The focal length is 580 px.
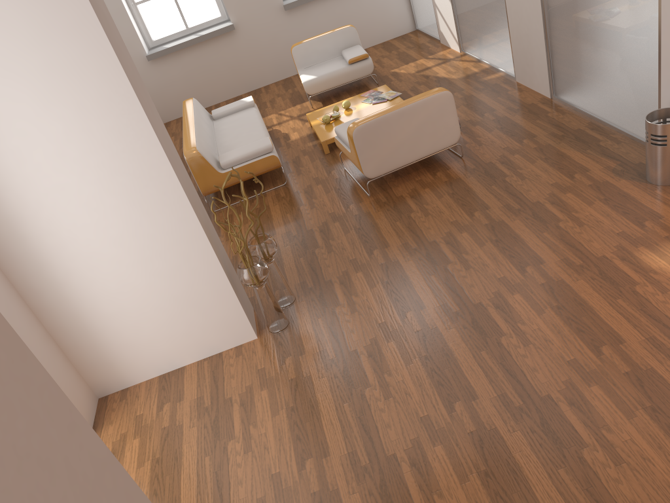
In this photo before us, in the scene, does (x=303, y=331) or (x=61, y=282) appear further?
(x=303, y=331)

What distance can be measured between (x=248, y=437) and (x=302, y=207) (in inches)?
98.2

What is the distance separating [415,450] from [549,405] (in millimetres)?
676

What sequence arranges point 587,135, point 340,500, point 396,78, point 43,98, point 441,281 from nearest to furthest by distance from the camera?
point 340,500 → point 43,98 → point 441,281 → point 587,135 → point 396,78

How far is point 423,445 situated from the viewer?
2.79m

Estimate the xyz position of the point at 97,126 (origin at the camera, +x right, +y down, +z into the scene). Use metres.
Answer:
(-1.23, -0.65, 2.99)

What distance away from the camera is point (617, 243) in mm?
3563

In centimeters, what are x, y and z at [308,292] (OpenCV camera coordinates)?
(-19, 29, 411)

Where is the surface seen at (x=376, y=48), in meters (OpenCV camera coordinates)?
(0.63, -3.06, 8.77)

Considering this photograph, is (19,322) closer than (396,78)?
Yes

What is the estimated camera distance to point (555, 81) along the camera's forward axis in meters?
5.35

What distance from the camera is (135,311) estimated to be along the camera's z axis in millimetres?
3567

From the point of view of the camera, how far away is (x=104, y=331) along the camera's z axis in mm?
3595

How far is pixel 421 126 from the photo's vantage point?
15.7 feet

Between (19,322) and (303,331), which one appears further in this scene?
(303,331)

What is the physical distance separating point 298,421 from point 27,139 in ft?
6.67

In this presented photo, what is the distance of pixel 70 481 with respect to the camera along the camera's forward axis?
1.12 meters

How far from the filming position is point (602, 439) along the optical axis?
2.54 metres

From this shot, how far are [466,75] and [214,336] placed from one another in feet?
14.9

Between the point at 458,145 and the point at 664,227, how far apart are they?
6.15 ft

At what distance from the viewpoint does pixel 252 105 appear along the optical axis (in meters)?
6.97

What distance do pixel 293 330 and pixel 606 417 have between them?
1.93m

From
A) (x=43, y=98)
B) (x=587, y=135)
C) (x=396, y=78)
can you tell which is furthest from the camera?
(x=396, y=78)
